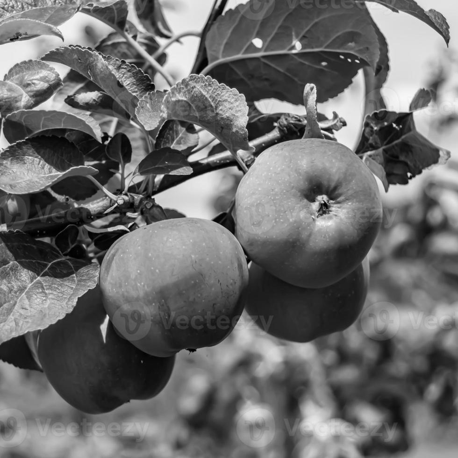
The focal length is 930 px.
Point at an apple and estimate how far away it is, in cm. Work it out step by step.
Position in the image: (308, 212)
Opposite edges: (289, 282), (327, 140)
Apparent span = √((327 − 289)² + (282 − 140)²) = 147 px
True span ≈ 7.3 cm
Distance = focal length × true span ÷ apparent span = 930 × 7.3 ÷ 147 = 46.2 cm
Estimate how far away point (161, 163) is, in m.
0.474
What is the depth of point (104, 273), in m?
0.464
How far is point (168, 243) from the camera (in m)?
0.451
